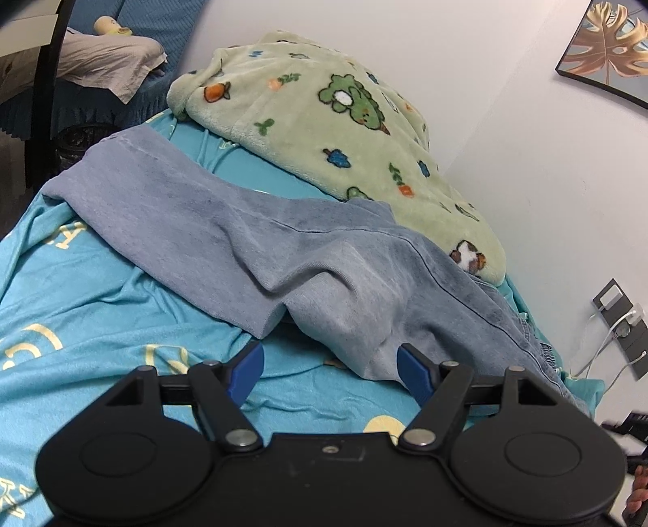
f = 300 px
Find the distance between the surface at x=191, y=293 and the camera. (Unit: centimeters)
Depth: 25.0cm.

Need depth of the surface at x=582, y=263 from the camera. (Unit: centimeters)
I'd estimate 58.2cm.

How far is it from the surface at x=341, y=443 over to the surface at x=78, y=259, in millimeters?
Around 299mm.

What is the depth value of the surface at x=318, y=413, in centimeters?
Roughly 23.2cm.

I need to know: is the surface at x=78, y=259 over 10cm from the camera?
yes

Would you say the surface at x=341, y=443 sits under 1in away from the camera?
no

